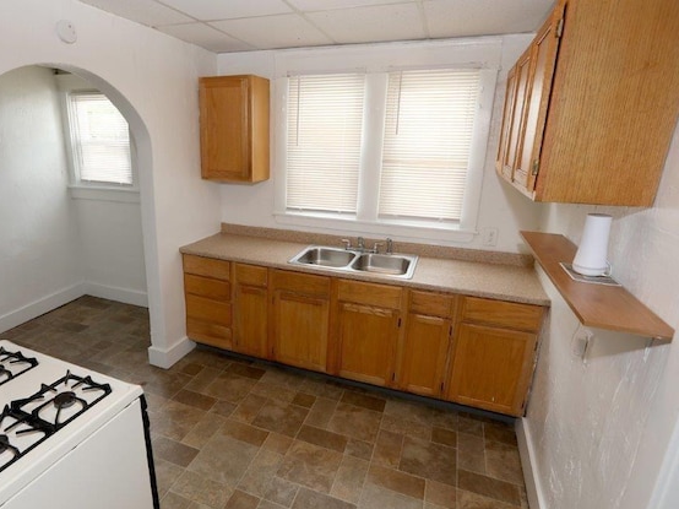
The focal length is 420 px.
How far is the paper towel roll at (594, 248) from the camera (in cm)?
146.0
